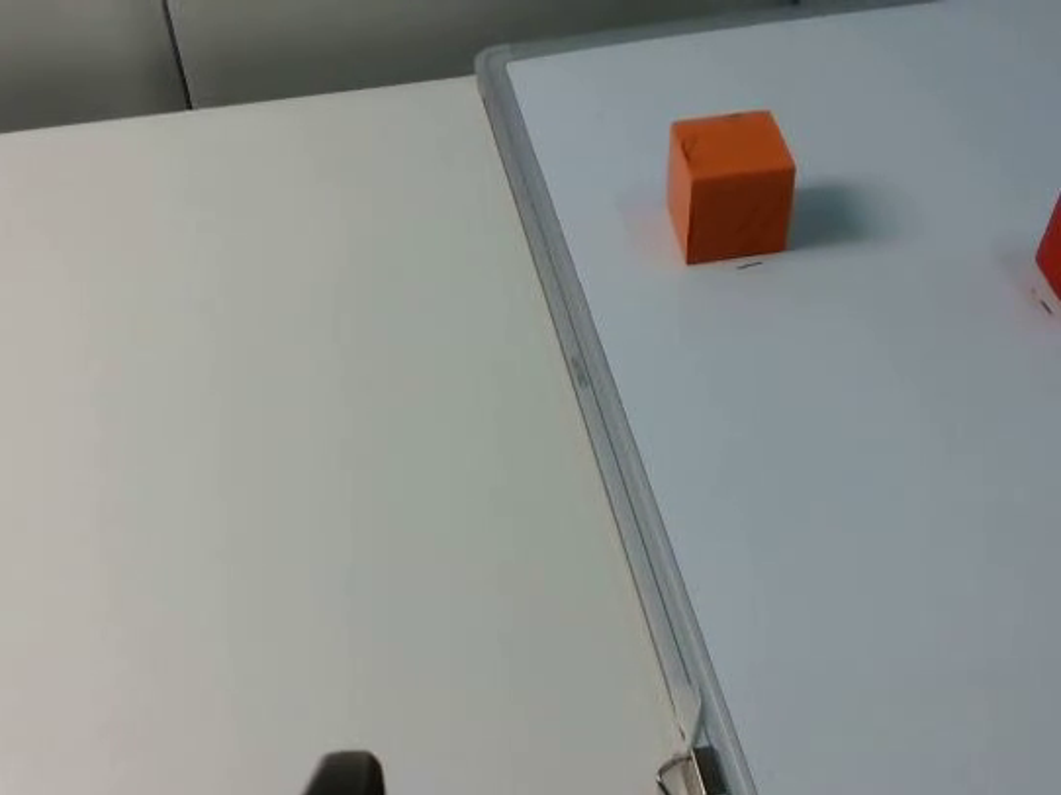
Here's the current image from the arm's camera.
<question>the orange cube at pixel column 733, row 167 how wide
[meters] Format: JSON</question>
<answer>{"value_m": 0.060}</answer>
